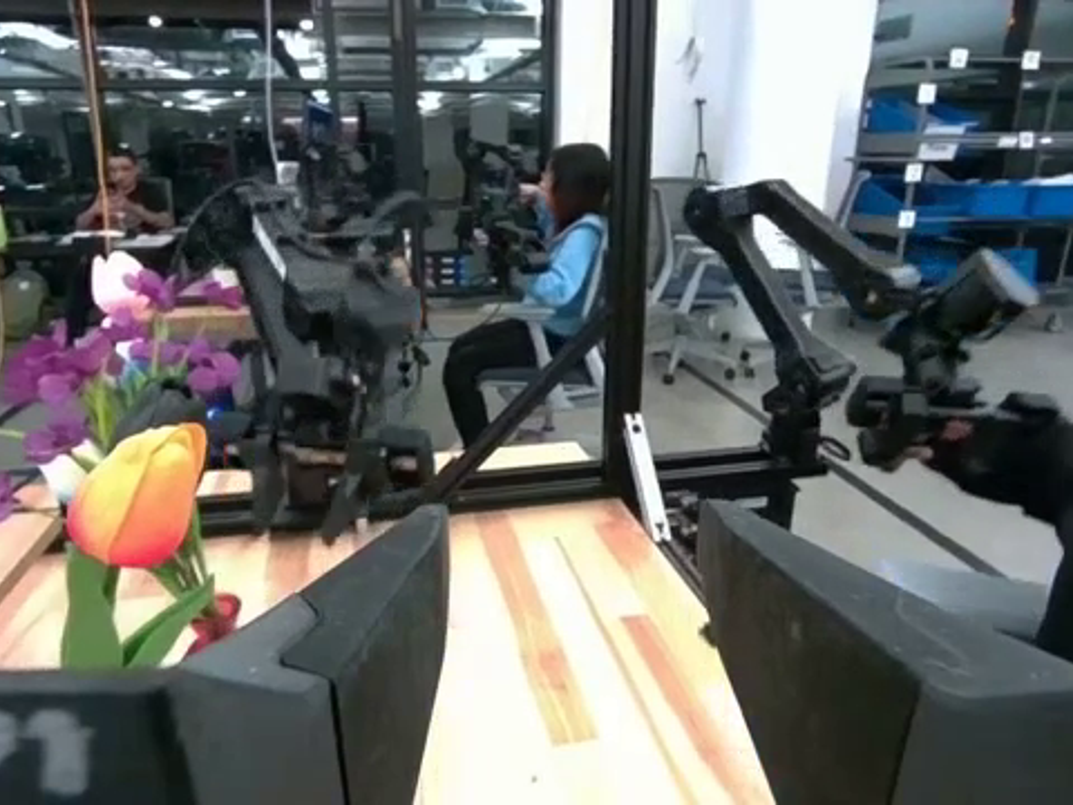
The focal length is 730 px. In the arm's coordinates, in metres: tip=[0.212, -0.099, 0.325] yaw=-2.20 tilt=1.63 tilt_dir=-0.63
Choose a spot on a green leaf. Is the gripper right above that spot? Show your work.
Green leaf: at (90, 627)
Where the gripper would land: below the picture
Gap right in the picture ≈ -0.148 m
Gap up in the picture ≈ 0.108 m
Picture right, in the arm's axes = (cos(yaw), sin(yaw)) = (cos(-2.20), sin(-2.20)) = (-0.589, -0.808)
Picture up, in the arm's axes = (-sin(yaw), cos(yaw)) = (0.808, -0.589)
Move = gap right × picture right + gap up × picture up = -0.148 × (-0.589, -0.808) + 0.108 × (0.808, -0.589) = (0.174, 0.056) m
Goal = tip + move = (0.212, -0.099) + (0.174, 0.056) = (0.386, -0.043) m
Distance to move = √(0.174² + 0.056²) = 0.183 m
Lined up (within 0.02 m)? 0.183 ≥ 0.02, so no
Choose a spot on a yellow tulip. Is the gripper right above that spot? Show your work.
Yellow tulip: at (135, 502)
Where the gripper would land: below the picture
Gap right in the picture ≈ -0.119 m
Gap up in the picture ≈ 0.094 m
Picture right, in the arm's axes = (cos(yaw), sin(yaw)) = (cos(-2.20), sin(-2.20)) = (-0.589, -0.808)
Picture up, in the arm's axes = (-sin(yaw), cos(yaw)) = (0.808, -0.589)
Move = gap right × picture right + gap up × picture up = -0.119 × (-0.589, -0.808) + 0.094 × (0.808, -0.589) = (0.146, 0.041) m
Goal = tip + move = (0.212, -0.099) + (0.146, 0.041) = (0.358, -0.058) m
Distance to move = √(0.146² + 0.041²) = 0.152 m
Lined up (within 0.02 m)? 0.152 ≥ 0.02, so no
